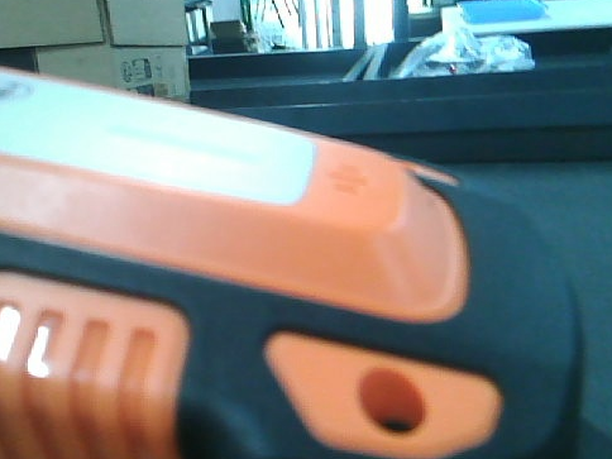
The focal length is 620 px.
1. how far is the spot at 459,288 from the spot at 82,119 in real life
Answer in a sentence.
That's roughly 0.050 m.
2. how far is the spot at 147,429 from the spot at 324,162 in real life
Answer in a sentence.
That's roughly 0.040 m.
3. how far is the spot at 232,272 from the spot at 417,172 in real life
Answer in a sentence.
That's roughly 0.035 m.
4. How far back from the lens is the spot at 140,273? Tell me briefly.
Close to 0.060 m.
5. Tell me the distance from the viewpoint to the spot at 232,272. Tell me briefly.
0.062 m from the camera.
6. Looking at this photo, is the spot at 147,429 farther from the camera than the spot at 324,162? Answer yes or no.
No.
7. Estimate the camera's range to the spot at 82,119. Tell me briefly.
Close to 0.079 m.
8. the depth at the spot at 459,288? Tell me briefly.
Close to 0.067 m.
